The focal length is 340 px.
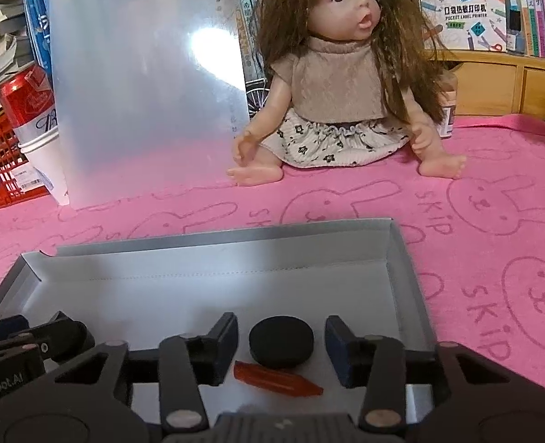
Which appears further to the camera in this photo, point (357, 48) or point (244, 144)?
point (244, 144)

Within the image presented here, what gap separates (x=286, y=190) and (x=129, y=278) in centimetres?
15.3

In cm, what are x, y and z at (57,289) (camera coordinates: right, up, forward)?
(-18.0, -5.4, 24.1)

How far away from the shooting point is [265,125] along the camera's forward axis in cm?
32.6

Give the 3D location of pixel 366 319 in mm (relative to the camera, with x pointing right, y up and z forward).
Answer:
(51, -53, 176)

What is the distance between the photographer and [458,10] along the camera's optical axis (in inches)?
11.70

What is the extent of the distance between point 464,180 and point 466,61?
17.1 centimetres

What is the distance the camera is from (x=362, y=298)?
7.39 inches

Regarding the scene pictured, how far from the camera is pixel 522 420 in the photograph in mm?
43

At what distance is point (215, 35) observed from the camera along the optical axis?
32.0cm

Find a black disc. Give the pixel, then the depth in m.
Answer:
(282, 342), 0.170 m

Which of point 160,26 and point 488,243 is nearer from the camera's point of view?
point 488,243

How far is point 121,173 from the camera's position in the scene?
0.351 meters

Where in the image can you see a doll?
(334, 76)

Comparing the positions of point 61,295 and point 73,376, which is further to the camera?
point 61,295

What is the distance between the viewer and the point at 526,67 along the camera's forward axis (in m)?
0.310

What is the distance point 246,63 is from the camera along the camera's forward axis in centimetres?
33.6

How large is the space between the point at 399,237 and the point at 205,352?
128 millimetres

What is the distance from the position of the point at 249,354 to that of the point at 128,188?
0.256 m
